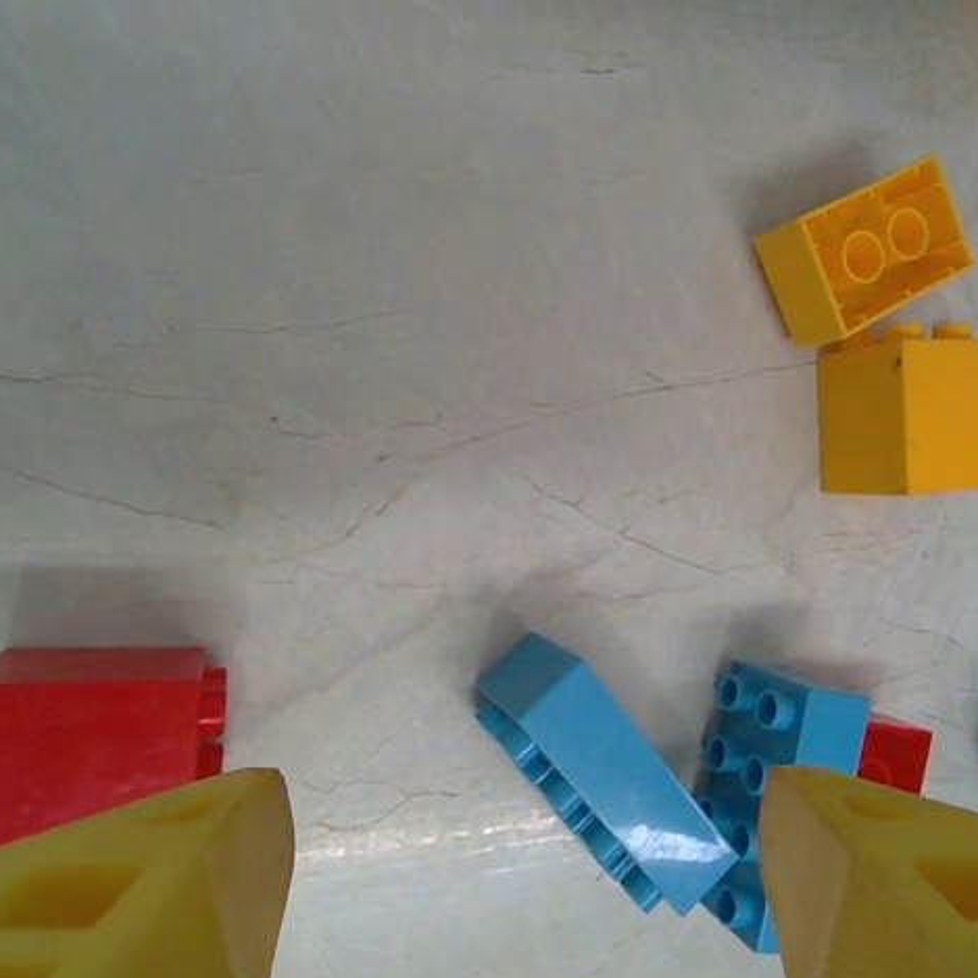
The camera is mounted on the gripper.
Q: Give the distance from the end effector fingertips to the loose red lego. Use cm. Tell me briefly.
A: Right now, the loose red lego is 9.0 centimetres from the gripper tips.
